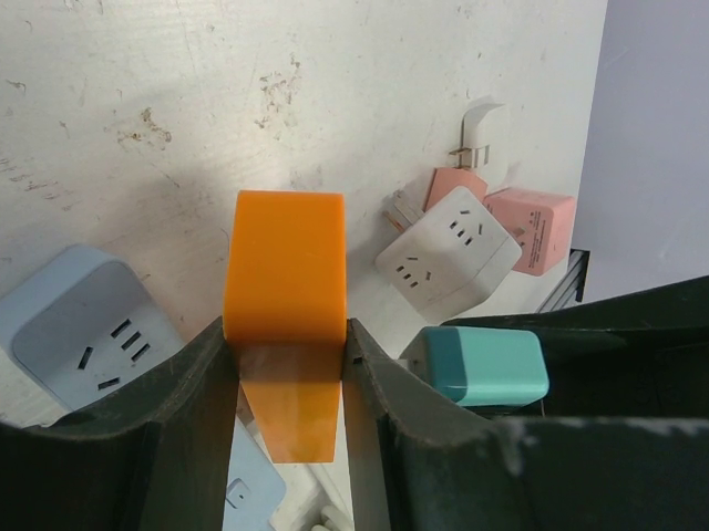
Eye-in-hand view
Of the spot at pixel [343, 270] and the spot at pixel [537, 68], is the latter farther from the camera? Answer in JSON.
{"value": true}

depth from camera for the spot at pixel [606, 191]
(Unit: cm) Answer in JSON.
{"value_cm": 73}

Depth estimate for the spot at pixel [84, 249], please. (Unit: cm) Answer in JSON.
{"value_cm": 16}

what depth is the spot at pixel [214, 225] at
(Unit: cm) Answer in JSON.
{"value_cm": 21}

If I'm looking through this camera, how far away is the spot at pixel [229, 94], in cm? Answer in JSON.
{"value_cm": 20}

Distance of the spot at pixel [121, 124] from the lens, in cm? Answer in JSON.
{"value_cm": 16}

